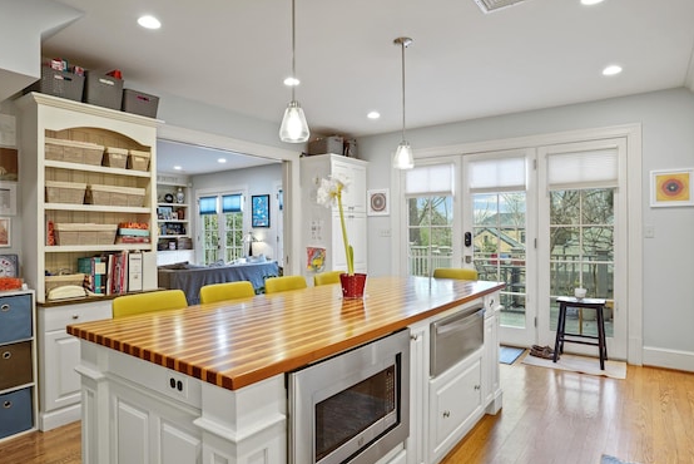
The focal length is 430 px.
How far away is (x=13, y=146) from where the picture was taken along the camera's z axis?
9.49ft

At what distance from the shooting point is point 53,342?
9.15ft

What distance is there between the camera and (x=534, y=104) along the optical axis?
4.34m

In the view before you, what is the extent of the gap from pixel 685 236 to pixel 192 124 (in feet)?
15.1

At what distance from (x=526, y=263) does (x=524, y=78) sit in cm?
196

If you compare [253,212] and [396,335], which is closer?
[396,335]

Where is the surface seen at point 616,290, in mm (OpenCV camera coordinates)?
(2598, 562, 4139)

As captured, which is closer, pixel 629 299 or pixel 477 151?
pixel 629 299

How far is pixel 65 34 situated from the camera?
272 cm

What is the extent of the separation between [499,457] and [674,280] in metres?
2.69

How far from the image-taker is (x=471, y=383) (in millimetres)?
2573

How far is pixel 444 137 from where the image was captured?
511 centimetres

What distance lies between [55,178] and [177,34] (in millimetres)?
1389

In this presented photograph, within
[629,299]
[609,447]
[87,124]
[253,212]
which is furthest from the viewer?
[253,212]

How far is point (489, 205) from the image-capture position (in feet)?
15.9

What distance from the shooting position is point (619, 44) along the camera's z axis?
2.95 m

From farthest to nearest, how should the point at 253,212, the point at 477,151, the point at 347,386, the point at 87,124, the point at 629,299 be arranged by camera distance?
the point at 253,212
the point at 477,151
the point at 629,299
the point at 87,124
the point at 347,386

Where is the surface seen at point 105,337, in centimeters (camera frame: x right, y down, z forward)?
(-86, 38, 153)

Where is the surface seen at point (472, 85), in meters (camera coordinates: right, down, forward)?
(1.10, -1.28, 3.77)

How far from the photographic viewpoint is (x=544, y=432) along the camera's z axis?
2695 millimetres

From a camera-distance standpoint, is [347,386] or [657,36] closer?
[347,386]

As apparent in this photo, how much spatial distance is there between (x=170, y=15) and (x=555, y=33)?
2.38 metres

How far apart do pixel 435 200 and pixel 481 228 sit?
663mm
